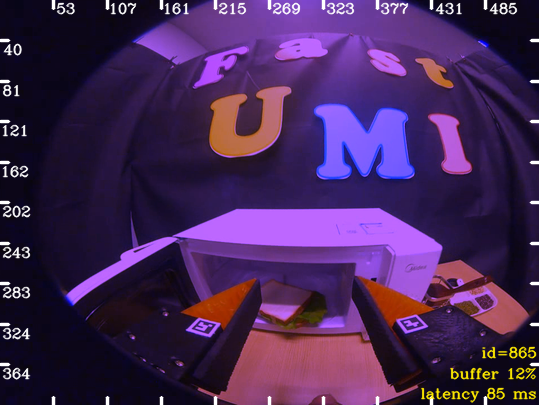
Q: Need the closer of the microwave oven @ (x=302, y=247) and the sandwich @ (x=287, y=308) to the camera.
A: The microwave oven.
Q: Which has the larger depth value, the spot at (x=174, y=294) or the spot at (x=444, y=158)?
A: The spot at (x=444, y=158).
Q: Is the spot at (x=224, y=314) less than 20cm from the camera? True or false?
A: True.
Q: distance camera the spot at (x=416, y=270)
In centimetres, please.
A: 15.9cm.
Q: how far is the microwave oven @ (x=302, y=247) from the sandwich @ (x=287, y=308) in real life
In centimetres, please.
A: 16.1cm.
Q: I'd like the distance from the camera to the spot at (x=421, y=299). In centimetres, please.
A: 16.0cm.
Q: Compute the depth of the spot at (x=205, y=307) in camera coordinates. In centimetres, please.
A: 9.8cm.
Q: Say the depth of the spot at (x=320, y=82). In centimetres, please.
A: 52.8cm.
